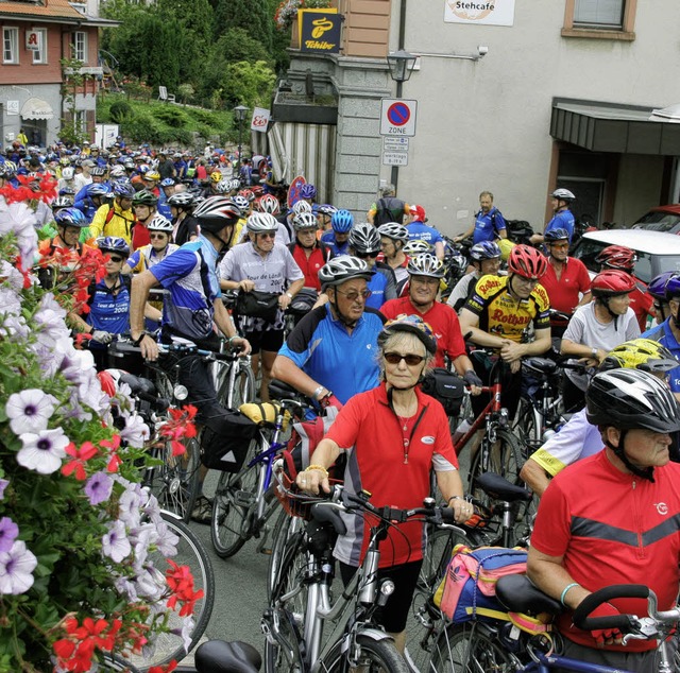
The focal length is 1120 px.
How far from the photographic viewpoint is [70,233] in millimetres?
10789

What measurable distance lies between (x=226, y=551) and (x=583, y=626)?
390 centimetres

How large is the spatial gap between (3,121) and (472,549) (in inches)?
2199

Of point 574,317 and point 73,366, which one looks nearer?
point 73,366

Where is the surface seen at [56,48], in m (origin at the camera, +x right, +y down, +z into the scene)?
(-16.18, -16.48, 64.06)

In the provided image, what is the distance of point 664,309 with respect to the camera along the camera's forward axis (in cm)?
784

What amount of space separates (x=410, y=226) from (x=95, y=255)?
32.7 ft

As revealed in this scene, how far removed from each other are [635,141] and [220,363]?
12758 millimetres

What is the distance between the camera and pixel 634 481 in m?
3.89

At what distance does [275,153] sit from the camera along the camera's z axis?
24656mm

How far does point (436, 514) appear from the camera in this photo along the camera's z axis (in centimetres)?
445

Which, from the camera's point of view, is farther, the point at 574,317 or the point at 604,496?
the point at 574,317

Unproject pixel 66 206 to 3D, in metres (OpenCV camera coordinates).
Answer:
(-3.68, -1.75, 15.06)

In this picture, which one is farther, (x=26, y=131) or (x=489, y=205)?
(x=26, y=131)

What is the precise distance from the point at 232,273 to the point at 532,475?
19.6 ft

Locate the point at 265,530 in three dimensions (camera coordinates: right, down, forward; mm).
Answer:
(-482, 1248, 7215)

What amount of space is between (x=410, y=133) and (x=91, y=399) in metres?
13.4

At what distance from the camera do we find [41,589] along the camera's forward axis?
8.25ft

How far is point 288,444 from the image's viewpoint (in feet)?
21.5

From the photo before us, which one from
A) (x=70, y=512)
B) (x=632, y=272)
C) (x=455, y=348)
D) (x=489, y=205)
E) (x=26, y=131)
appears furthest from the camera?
(x=26, y=131)

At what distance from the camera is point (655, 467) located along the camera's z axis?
3.91 meters

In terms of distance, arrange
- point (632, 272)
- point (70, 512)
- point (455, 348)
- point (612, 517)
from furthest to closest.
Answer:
point (632, 272) → point (455, 348) → point (612, 517) → point (70, 512)

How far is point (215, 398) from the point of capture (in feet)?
26.6
